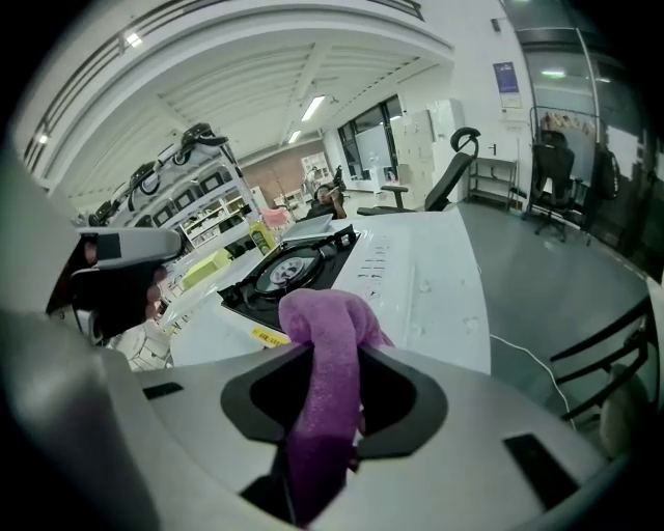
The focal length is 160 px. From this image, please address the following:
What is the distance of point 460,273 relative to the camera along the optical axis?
0.768 ft

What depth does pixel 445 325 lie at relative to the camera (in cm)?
18.0

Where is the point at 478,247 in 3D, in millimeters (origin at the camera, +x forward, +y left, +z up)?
(1238, -1414, 199)

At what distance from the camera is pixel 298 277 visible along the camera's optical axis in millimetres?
229

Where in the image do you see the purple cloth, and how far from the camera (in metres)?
(330, 341), 0.081 metres

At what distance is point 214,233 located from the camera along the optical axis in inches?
203.57

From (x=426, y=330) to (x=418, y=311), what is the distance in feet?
0.109

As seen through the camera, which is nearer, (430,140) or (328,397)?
(328,397)

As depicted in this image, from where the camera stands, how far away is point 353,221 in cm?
56.4

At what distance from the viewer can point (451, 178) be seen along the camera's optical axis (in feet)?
2.008

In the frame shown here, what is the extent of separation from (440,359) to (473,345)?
46mm

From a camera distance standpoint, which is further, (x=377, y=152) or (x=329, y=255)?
(x=377, y=152)

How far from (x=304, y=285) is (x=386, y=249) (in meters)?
0.130

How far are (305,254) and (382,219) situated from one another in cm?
33.1

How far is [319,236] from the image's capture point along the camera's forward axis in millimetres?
338

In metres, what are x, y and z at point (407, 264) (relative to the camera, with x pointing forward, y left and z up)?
(0.187, -0.088, 0.003)

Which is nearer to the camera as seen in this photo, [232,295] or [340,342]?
[340,342]

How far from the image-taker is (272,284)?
252 mm
